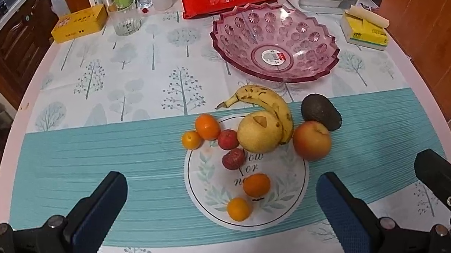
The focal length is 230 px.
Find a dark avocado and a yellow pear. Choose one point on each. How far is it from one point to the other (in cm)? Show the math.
Dark avocado: pixel (321, 112), depth ≈ 35.7 cm
Yellow pear: pixel (259, 131), depth ≈ 32.8 cm
Gap across the image ≈ 11.7 cm
Depth gap = 35.7 − 32.8 = 2.9 cm
Distance = √(gap across the image² + depth gap²) = √(11.7² + 2.9²) = 12.1 cm
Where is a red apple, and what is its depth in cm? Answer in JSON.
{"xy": [311, 144], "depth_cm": 32.2}
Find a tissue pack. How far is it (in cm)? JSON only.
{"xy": [364, 30], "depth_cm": 50.4}
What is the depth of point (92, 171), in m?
0.349
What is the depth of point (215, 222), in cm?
30.5
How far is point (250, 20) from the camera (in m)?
0.527
